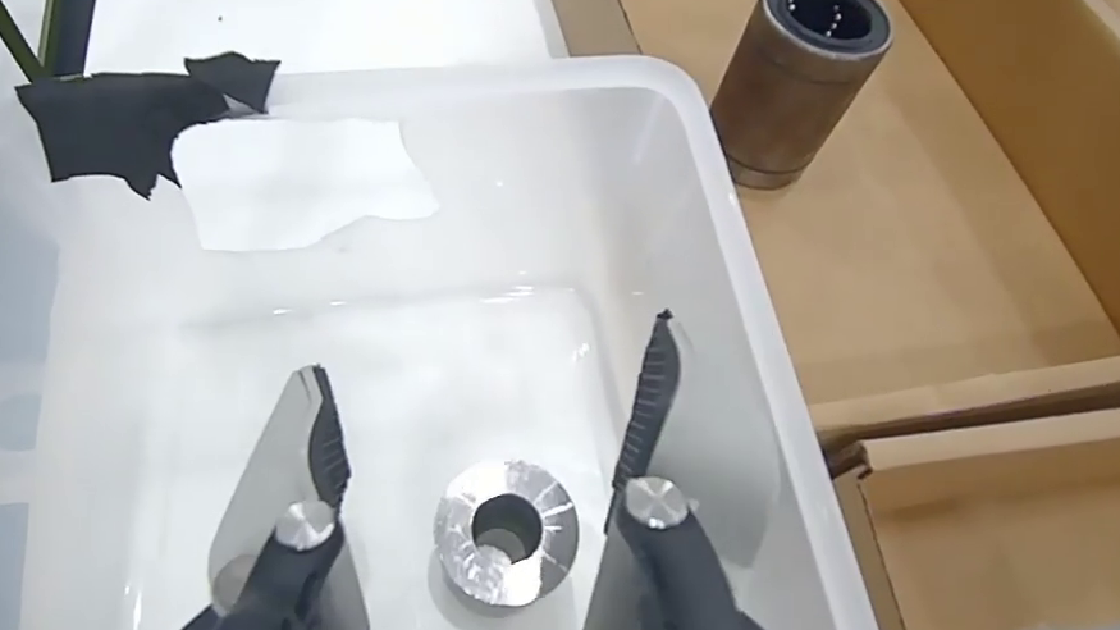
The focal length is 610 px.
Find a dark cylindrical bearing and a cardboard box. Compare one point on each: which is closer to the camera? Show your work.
Dark cylindrical bearing: pixel (817, 33), depth ~ 21.5 cm
Cardboard box: pixel (1022, 226), depth ~ 26.6 cm
Depths: 21.5 < 26.6
Answer: dark cylindrical bearing
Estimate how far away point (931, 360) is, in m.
0.237
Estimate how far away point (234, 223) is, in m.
0.196
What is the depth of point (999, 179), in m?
0.278
